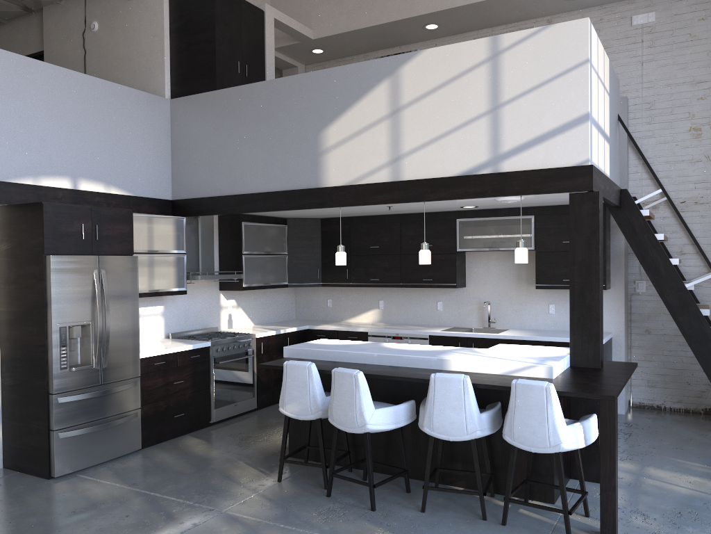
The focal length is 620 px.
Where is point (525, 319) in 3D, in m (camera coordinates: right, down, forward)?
(1.99, 0.50, 7.21)

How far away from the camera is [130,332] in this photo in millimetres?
5459

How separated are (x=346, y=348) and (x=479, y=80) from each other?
2470mm

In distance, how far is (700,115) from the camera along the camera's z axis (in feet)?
21.7

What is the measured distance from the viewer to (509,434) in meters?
3.87

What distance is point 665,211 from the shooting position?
6811mm

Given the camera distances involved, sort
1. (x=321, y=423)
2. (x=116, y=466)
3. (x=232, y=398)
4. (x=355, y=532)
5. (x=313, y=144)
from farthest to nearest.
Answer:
(x=232, y=398) > (x=313, y=144) > (x=116, y=466) > (x=321, y=423) > (x=355, y=532)

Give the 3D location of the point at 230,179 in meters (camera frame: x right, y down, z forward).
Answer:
(-1.29, -1.00, 6.35)

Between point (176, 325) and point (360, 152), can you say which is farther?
point (176, 325)

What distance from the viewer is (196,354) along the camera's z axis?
6.19 meters

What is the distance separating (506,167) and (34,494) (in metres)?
4.37

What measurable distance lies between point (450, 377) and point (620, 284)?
3.53 metres

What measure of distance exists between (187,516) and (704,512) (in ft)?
11.3

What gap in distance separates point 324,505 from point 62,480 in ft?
7.10

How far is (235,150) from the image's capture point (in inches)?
249

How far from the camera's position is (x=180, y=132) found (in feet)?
21.9

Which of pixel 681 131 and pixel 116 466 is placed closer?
pixel 116 466

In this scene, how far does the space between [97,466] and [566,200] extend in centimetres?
500

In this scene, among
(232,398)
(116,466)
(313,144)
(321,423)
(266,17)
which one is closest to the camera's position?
(321,423)

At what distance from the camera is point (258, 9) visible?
7.09 meters

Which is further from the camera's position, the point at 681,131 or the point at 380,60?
the point at 681,131

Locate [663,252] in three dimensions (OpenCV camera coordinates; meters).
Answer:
(2.99, -0.23, 5.97)

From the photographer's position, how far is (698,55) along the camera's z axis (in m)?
6.62
